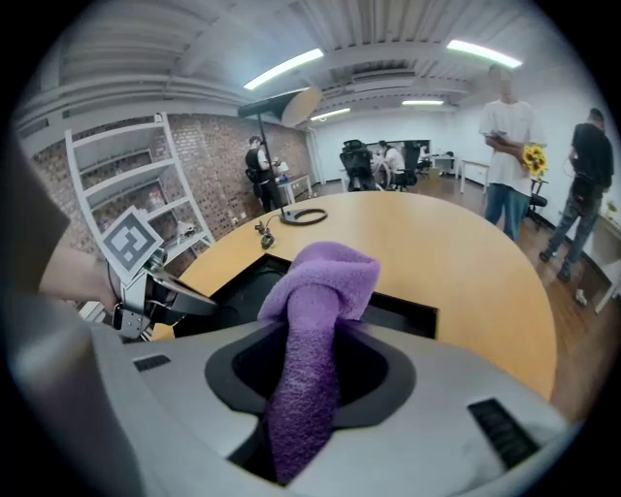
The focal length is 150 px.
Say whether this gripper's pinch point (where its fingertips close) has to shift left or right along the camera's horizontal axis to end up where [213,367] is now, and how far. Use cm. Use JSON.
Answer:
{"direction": "left", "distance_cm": 3.0}

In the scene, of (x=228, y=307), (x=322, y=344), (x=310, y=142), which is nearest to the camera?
(x=322, y=344)

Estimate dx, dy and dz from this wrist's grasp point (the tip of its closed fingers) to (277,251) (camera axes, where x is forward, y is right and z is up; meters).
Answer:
(0.255, -0.077, 0.035)

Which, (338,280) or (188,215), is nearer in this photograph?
(338,280)

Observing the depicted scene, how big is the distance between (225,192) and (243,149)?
3.286ft

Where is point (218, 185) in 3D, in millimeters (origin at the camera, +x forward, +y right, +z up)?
(2018, -1477, 942)

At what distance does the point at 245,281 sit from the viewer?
24.9cm

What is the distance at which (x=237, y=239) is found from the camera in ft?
1.651

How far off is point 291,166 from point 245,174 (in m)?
1.810

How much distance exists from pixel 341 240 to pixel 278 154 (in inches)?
154.78

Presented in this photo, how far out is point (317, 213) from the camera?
1.782 ft

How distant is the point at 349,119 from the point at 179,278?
17.714 feet

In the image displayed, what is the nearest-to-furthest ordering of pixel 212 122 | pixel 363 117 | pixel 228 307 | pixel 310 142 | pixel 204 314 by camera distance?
1. pixel 204 314
2. pixel 228 307
3. pixel 212 122
4. pixel 363 117
5. pixel 310 142

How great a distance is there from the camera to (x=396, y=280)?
20.8 cm

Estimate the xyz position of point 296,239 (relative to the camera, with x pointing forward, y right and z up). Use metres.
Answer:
(0.397, -0.040, 0.015)

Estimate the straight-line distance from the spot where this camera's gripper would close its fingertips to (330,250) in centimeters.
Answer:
5.4

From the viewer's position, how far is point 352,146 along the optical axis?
5.231 feet

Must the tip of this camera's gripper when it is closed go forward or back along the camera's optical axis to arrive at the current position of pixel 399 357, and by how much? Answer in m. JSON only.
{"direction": "back", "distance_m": 0.059}

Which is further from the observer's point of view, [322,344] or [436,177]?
[436,177]

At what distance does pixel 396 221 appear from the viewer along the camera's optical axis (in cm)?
35.8

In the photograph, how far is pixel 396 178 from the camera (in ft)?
6.652

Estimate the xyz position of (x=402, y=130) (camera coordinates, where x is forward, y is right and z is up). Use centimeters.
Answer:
(319.9, 265.5, 333.5)

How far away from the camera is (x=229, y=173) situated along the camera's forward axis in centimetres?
218.1

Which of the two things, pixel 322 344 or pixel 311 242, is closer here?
pixel 322 344

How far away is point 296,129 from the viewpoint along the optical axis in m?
4.105

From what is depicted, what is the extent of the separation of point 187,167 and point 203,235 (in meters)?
1.148

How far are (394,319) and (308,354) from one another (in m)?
0.125
